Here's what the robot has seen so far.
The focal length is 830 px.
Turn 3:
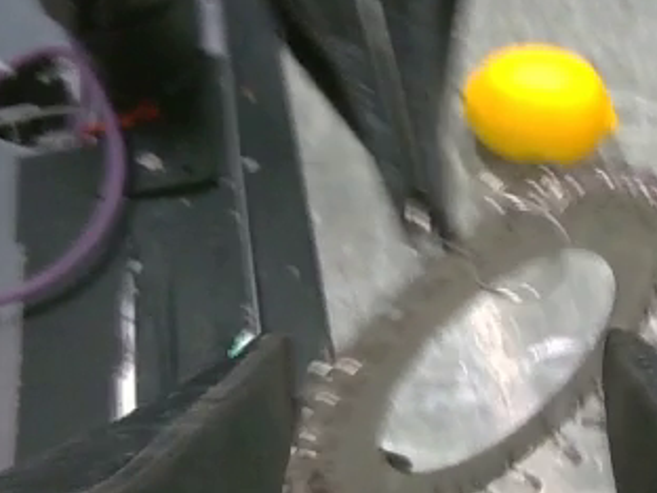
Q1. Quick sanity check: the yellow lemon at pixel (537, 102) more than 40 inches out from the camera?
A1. nope

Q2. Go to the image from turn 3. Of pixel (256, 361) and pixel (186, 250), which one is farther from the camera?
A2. pixel (186, 250)

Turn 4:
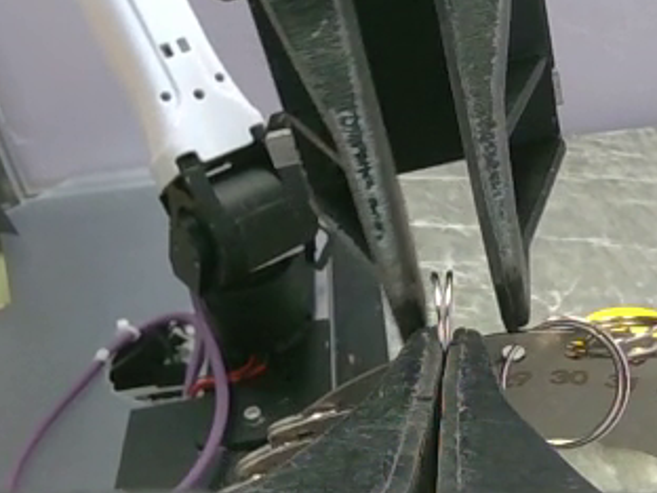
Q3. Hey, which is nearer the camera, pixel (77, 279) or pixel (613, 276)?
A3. pixel (613, 276)

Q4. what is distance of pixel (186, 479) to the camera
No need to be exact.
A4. 19 inches

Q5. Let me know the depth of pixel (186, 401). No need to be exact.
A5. 22 inches

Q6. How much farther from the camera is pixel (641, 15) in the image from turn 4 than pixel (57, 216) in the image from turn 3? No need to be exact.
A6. 10 inches

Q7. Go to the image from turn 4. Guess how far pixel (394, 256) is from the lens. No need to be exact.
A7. 7 inches

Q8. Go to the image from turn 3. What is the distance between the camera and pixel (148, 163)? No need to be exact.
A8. 20 inches

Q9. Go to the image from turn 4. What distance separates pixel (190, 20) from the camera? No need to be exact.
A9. 20 inches

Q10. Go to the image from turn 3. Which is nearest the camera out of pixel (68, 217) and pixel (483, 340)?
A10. pixel (483, 340)

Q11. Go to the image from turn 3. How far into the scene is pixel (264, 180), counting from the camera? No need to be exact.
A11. 20 inches

